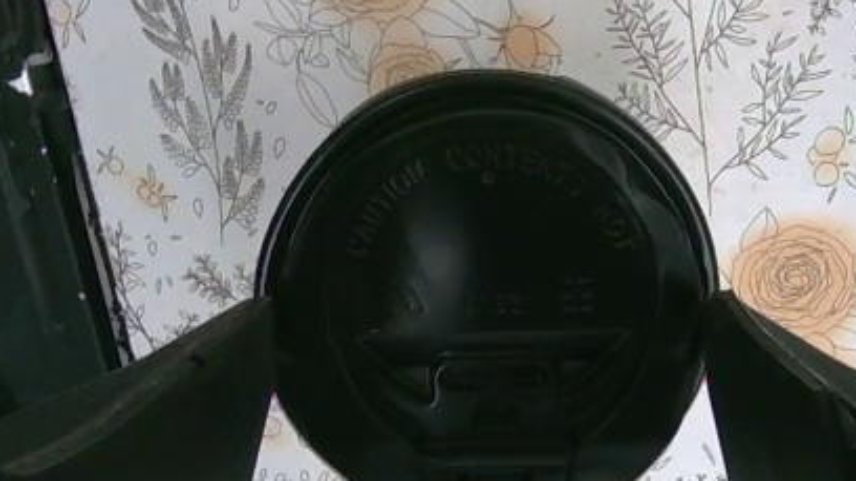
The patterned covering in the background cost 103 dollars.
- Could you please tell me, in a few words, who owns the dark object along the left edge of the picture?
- I can't tell from the photo.
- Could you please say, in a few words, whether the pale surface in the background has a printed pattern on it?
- Yes, it does.
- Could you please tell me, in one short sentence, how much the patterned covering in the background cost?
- It cost 103 dollars.
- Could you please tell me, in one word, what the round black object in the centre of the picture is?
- Lid
